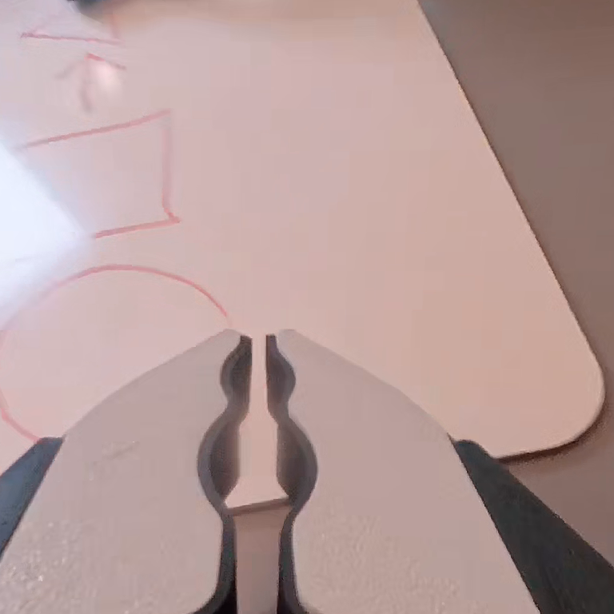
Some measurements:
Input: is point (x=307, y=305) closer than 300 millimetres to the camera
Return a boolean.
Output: True
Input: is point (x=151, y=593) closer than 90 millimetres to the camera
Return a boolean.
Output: True
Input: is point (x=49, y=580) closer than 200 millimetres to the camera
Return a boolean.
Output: True
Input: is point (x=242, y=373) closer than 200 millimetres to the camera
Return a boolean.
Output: True
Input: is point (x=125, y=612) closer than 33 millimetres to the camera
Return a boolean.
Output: False
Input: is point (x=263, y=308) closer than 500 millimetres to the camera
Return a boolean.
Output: True
